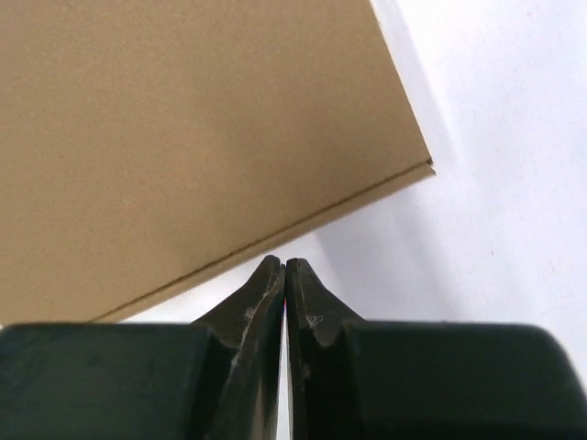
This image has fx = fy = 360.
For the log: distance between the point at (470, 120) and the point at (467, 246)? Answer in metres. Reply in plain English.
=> Around 0.069 metres.
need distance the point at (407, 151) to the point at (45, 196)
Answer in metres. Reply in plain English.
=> They're about 0.138 metres apart.
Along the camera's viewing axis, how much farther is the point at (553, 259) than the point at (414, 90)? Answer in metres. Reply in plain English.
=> Estimated 0.035 metres.
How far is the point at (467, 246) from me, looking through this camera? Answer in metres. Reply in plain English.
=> Estimated at 0.200 metres.
